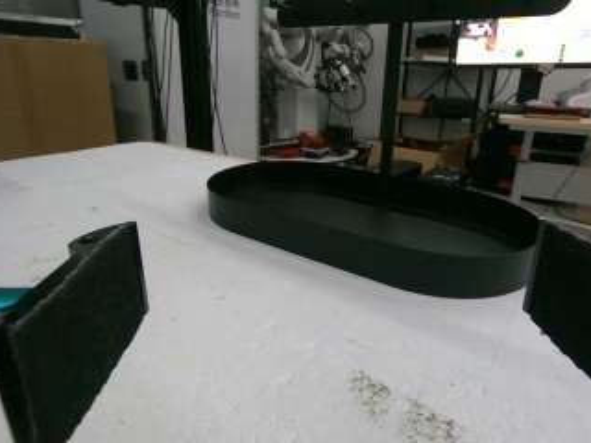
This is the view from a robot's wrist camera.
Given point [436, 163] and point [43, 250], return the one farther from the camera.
point [436, 163]

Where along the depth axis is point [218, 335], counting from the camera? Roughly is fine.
about 8 inches

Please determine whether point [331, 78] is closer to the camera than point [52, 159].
no

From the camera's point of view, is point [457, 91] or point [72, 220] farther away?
point [457, 91]

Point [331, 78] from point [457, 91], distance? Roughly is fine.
about 40 inches

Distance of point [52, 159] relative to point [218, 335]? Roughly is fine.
about 21 inches

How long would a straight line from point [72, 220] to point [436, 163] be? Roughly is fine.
about 92 inches

